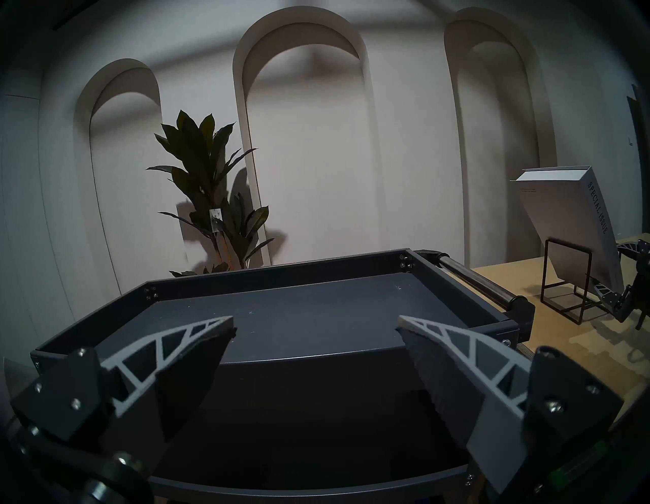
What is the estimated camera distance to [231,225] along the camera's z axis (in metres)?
1.422

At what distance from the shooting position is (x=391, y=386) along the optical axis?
0.795 ft

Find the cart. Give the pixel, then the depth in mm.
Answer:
(281, 278), 583 mm

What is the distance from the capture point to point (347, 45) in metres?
1.450

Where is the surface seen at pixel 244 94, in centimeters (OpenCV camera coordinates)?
(-50.3, -102.7, 152.3)

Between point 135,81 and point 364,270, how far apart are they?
2.121m

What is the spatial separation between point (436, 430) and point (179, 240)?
1.840 m

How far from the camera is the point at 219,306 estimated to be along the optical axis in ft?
1.739

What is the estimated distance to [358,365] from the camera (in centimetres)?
23.6

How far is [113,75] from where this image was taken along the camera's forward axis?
1404 millimetres

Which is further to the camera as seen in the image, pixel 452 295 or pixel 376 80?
pixel 376 80

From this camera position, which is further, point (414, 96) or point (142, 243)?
point (142, 243)

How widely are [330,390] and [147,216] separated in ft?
6.428

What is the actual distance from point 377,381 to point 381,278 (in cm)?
33.7

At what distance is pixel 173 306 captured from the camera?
55.9 centimetres

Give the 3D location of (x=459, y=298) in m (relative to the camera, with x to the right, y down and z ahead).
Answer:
(0.194, 0.066, 0.333)

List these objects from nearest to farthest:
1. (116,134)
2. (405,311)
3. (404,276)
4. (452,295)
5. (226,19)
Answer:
(452,295), (405,311), (404,276), (226,19), (116,134)

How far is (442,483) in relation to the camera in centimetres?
28.9
